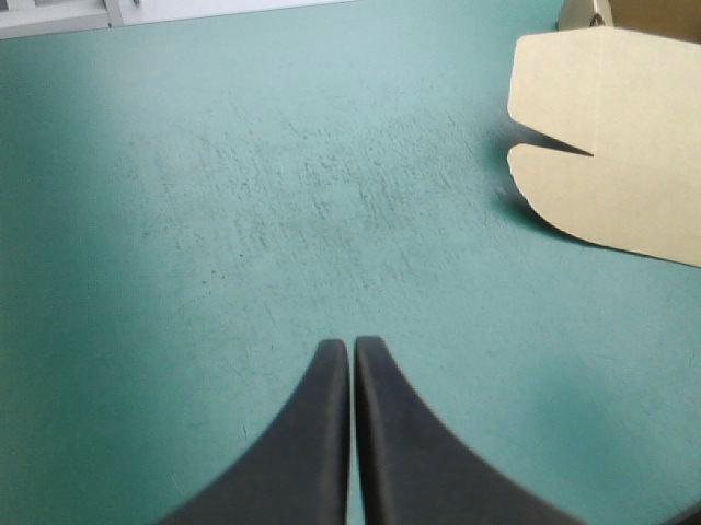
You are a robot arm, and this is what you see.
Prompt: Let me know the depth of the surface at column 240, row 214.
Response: I'd say 21.3 inches.

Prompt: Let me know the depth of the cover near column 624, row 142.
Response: I'd say 23.5 inches.

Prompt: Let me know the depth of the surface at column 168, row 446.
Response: I'd say 15.5 inches.

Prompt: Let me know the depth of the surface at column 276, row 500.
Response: I'd say 2.5 inches.

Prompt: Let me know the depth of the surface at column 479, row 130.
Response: I'd say 26.0 inches.

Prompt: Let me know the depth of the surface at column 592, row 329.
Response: I'd say 19.3 inches.

